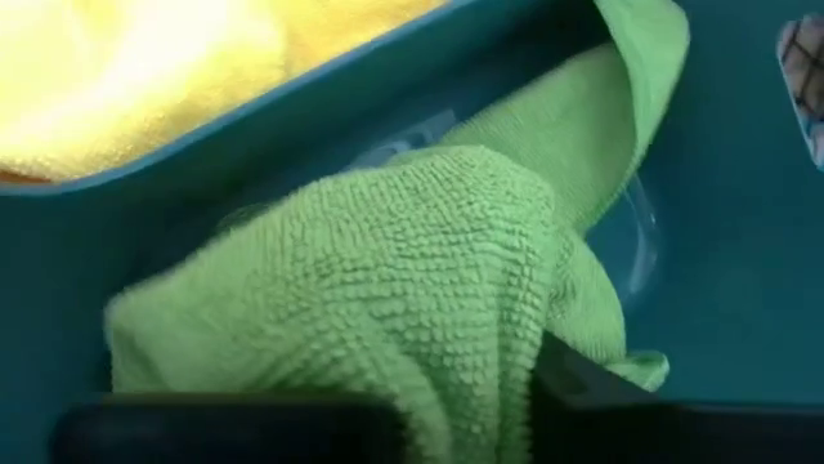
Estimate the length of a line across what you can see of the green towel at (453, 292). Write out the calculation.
Real size: about 5.0 cm
Edge pixels: (378, 169), (527, 414)
Apparent size = sqrt((527 - 378)^2 + (414 - 169)^2) = 287 px
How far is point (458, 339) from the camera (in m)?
0.07
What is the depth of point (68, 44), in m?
0.09
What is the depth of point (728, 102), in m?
0.16
